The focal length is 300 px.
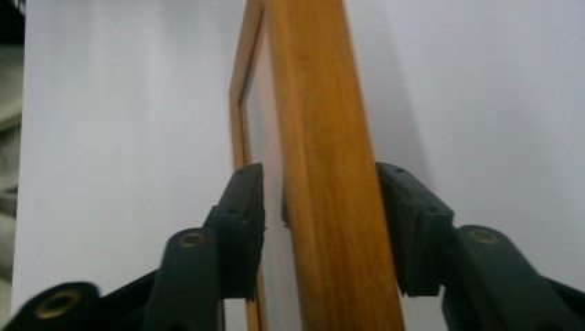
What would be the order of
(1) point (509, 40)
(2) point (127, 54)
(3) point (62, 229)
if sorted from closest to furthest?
1. (1) point (509, 40)
2. (3) point (62, 229)
3. (2) point (127, 54)

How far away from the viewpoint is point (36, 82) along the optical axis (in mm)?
238

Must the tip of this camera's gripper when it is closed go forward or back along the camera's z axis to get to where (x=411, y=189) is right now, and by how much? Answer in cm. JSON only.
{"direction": "back", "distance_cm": 3.2}

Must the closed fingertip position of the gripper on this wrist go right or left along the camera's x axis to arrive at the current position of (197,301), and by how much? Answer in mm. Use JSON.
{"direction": "left", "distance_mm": 25}

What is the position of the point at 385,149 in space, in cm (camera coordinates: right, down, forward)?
(5.7, -1.0, 18.3)

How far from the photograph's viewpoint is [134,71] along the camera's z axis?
0.225 m

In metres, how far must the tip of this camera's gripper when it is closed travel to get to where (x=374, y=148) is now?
0.085

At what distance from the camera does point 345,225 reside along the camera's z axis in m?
0.064

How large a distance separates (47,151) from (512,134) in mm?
315

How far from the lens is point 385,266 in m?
0.063

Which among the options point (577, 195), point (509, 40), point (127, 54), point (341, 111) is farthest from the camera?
point (127, 54)

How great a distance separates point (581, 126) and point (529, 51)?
52 mm

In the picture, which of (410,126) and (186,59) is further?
(186,59)

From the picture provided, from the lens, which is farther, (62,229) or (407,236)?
(62,229)

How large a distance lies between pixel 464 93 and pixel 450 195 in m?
0.064

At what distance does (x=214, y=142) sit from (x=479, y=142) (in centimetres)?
16.5

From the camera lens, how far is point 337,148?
67 mm

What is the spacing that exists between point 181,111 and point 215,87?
30 millimetres

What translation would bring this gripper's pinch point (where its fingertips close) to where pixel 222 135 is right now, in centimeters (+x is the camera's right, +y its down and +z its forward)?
(-5.5, -2.6, 9.0)

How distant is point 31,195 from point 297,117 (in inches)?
9.68

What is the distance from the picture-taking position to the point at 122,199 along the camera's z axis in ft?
0.672

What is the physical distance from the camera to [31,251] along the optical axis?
0.684ft

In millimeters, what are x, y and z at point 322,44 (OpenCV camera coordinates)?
(7, -29, 72)

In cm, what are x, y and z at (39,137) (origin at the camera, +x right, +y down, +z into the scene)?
(-19.2, -2.1, 22.7)

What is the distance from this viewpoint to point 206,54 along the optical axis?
0.218m

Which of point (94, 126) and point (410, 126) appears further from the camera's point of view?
point (94, 126)

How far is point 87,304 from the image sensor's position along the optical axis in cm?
5.5
